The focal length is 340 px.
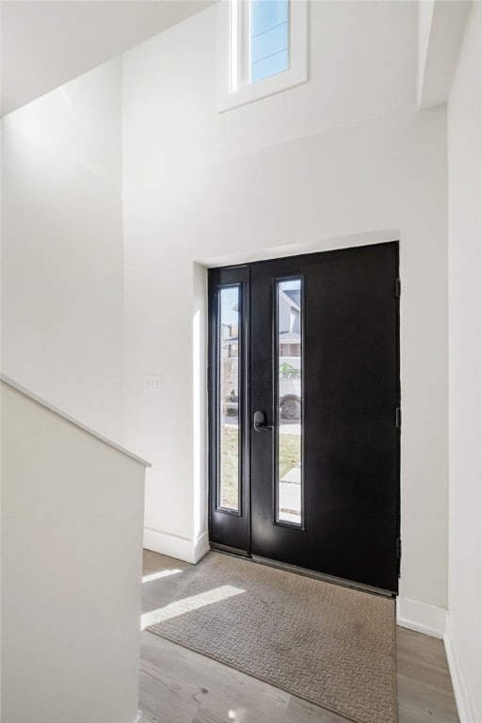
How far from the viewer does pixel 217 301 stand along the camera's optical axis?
2.49 meters

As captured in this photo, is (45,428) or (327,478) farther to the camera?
(327,478)

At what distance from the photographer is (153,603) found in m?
1.97

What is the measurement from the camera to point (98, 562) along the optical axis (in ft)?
3.47

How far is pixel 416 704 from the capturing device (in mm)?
1387

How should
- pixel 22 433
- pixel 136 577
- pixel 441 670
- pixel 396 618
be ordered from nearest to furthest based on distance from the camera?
pixel 22 433 < pixel 136 577 < pixel 441 670 < pixel 396 618

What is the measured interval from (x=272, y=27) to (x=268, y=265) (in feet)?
5.06

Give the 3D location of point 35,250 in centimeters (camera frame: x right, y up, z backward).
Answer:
(-122, 66, -204)

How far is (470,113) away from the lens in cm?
128

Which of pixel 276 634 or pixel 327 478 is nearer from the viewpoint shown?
pixel 276 634

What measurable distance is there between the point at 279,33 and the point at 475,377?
8.09 feet

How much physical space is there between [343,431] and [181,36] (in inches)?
115

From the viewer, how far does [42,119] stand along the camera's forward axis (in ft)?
6.82

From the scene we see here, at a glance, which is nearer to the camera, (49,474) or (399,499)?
(49,474)

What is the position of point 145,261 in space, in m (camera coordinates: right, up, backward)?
(-0.71, 0.75, -2.57)

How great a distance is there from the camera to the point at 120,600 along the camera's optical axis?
1.15m

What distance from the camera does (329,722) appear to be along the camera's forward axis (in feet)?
4.29

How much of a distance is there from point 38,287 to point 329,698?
2.49m

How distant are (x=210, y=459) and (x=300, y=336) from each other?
3.70 feet

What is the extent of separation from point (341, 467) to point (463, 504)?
2.52 feet

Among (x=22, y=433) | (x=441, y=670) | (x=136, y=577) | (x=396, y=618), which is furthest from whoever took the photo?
(x=396, y=618)

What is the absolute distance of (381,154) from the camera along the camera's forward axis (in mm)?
1865

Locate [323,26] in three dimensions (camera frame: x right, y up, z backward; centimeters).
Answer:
(48, 195, -200)
